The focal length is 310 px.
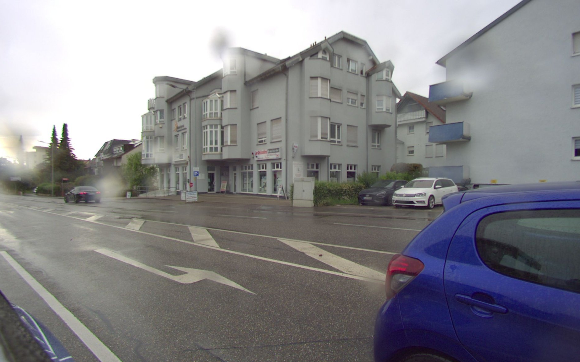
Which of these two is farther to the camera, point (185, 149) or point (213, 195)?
point (185, 149)

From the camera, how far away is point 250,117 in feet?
85.3

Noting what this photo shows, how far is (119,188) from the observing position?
44.2 m

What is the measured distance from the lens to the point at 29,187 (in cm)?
7442

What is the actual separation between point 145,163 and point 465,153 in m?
30.7

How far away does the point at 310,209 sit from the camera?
16.1 m

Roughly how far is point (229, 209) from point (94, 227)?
291 inches

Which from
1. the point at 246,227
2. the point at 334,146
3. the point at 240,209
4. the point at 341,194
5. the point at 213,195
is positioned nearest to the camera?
the point at 246,227

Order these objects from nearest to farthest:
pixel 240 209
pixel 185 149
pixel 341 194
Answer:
pixel 240 209 < pixel 341 194 < pixel 185 149

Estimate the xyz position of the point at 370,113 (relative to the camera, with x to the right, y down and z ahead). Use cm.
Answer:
(713, -581, 2731)

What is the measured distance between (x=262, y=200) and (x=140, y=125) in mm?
20753

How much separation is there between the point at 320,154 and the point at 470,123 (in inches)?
384

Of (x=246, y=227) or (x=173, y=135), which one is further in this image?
(x=173, y=135)

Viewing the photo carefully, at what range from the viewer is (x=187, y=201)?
21567mm

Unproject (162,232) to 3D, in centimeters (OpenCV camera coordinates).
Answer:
(-382, 152, 916)

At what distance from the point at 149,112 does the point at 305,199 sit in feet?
87.0

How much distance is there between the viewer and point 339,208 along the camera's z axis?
15.7m

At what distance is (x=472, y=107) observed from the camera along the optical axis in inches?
770

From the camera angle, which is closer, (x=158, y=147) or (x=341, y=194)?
(x=341, y=194)

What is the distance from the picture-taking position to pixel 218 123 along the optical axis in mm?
26935

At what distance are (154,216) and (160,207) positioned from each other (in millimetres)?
5778

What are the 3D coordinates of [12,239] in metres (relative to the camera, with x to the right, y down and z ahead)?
(-7.76, 1.59, 8.46)

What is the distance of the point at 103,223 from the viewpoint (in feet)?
39.1
